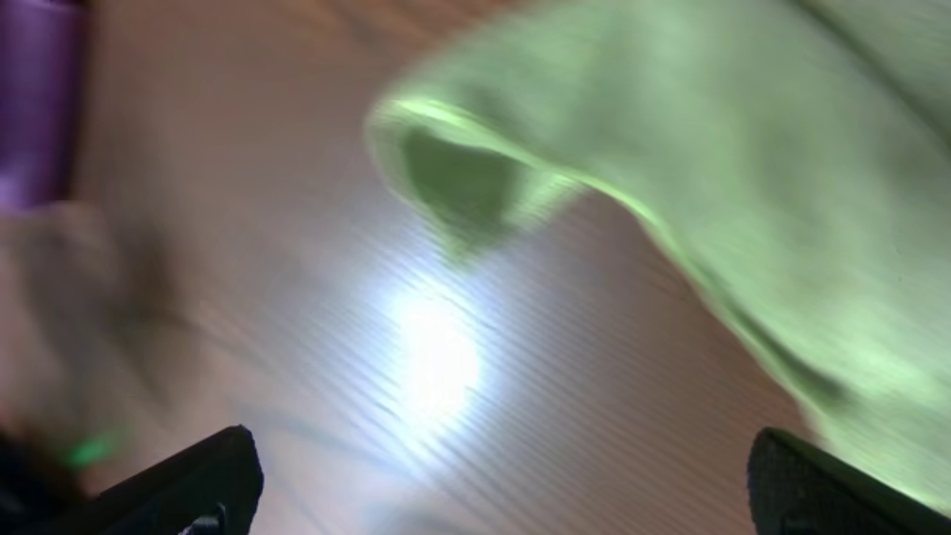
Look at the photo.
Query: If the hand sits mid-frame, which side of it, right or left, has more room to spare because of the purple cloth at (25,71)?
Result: Right
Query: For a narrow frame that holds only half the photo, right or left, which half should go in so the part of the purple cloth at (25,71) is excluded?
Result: Right
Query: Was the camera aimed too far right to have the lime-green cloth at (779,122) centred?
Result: No
